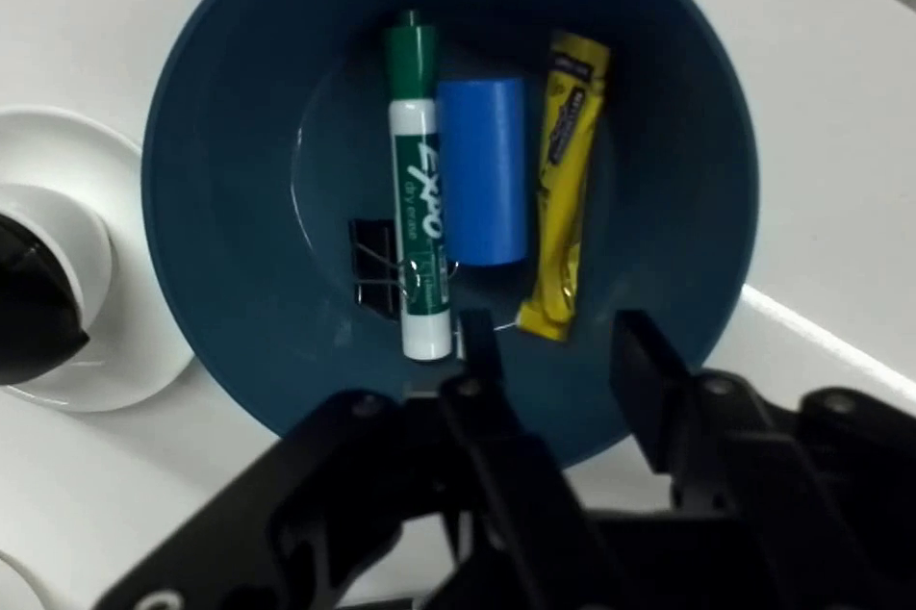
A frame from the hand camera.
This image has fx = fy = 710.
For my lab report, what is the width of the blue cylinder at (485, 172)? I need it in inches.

1.2in

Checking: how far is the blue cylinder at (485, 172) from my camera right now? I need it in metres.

0.232m

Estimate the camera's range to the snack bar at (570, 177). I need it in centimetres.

24.1cm

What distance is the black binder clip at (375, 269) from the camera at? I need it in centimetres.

26.3cm

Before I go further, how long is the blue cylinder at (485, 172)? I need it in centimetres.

6.2cm

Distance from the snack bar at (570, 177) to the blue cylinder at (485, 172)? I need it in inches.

1.2in

